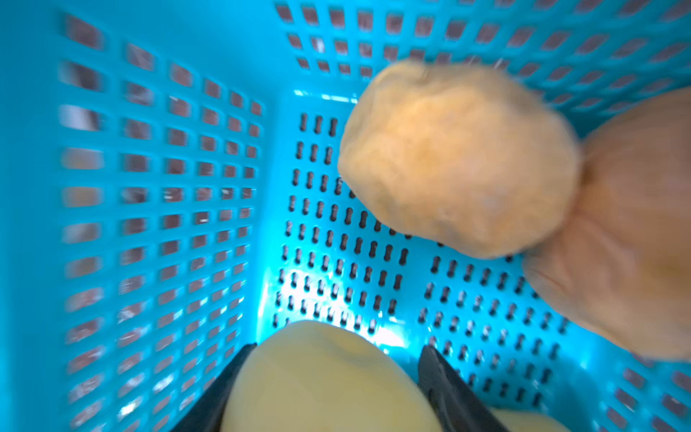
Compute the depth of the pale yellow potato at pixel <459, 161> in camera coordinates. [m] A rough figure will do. 0.08
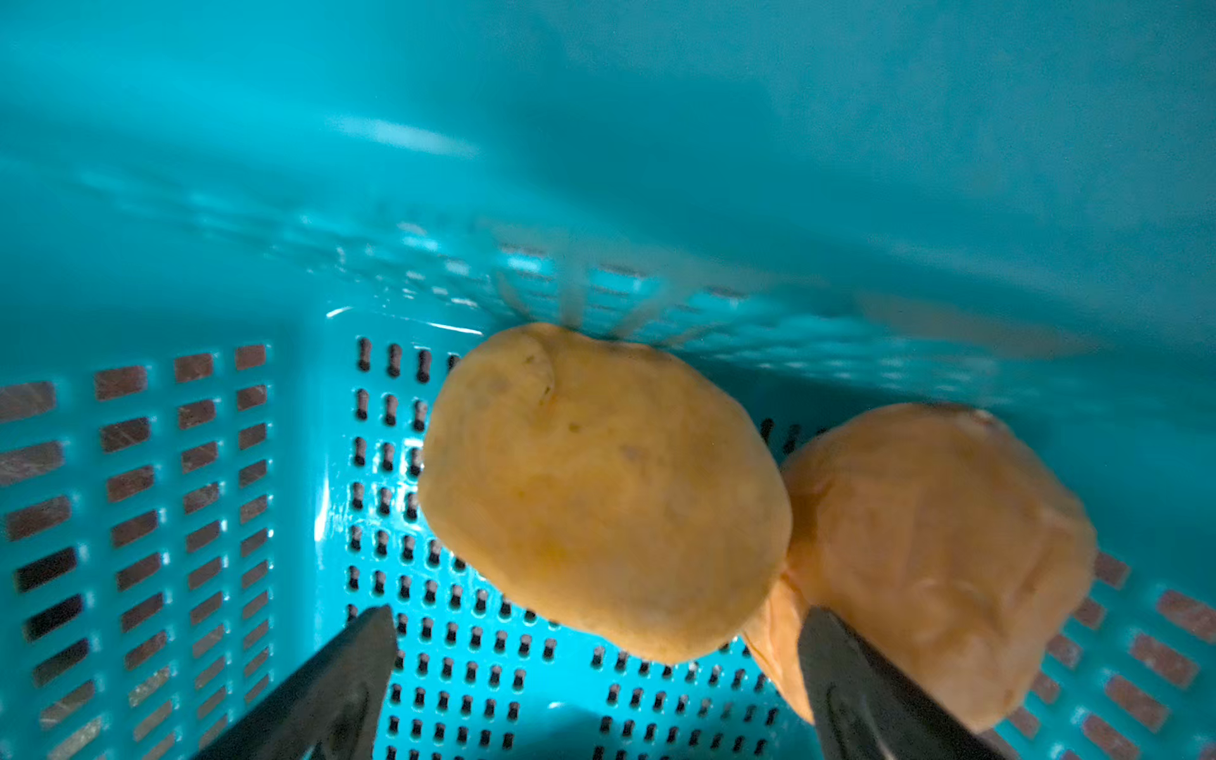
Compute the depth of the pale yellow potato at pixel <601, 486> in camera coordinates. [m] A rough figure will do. 0.08
